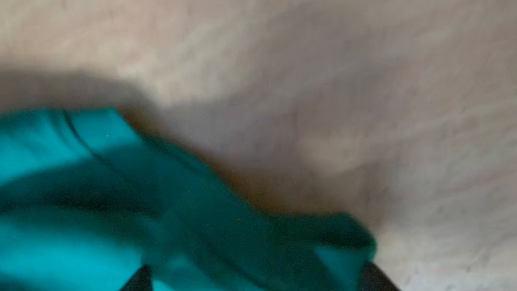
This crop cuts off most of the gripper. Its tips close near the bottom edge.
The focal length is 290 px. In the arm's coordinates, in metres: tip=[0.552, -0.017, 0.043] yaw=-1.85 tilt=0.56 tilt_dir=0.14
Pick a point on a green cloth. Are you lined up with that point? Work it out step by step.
Green cloth: at (32, 263)
Spot straight below the gripper: (258, 245)
Offset right in the picture: about -0.090 m
Offset up in the picture: about -0.005 m
Picture right, in the arm's axes = (cos(yaw), sin(yaw)) = (cos(-1.85), sin(-1.85)) = (-0.276, -0.961)
Picture up, in the arm's axes = (-sin(yaw), cos(yaw)) = (0.961, -0.276)
Move = offset right * picture right + offset up * picture up = -0.090 * (-0.276, -0.961) + (-0.005) * (0.961, -0.276) = (0.020, 0.088) m
Goal = tip + move = (0.552, -0.017) + (0.020, 0.088) = (0.572, 0.071) m
Distance to move = sqrt(0.020^2 + 0.088^2) = 0.090 m
Lined up (within 0.02 m)? 0.090 >= 0.02, so no
